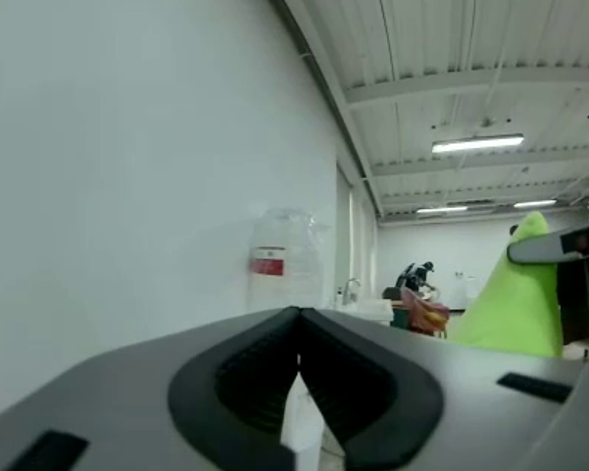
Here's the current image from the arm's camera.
Give the depth of the red label seen at column 269, row 265 relative to the camera.
Options: 170 mm | 806 mm | 370 mm
806 mm

Check if the point at column 371, row 109 is closer to camera than the point at column 256, row 129.
Options: No | Yes
No

What's the depth to the point at column 371, row 253?
Options: 3118 mm | 4916 mm
4916 mm

At what distance from the camera does the point at column 317, row 238 appear?
Options: 902 mm | 1848 mm
902 mm

In terms of distance from the camera, does the point at column 160, row 132 exceed the point at column 219, row 286?
Options: No | Yes
No

depth from camera for the point at column 398, row 88
Options: 1752 mm | 860 mm
1752 mm

Calculate the distance from the point at column 371, row 109 to the red label seen at column 269, row 265.
Options: 2309 mm | 1085 mm
2309 mm

